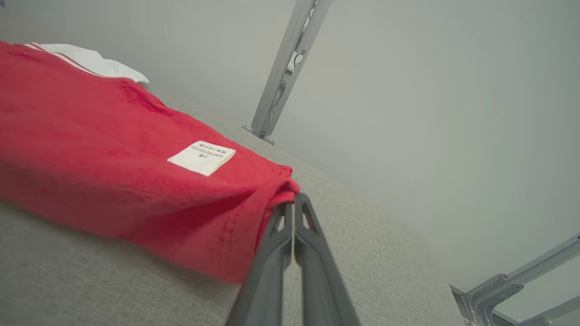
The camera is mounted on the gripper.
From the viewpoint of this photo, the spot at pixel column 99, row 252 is six inches away.
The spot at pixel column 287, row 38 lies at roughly twenty-two inches from the camera.
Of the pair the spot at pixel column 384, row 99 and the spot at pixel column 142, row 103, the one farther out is the spot at pixel column 384, row 99.
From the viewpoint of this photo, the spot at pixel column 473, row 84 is nineteen inches away.
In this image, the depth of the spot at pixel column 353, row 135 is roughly twenty-five inches.
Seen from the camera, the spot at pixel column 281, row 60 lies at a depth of twenty-three inches.
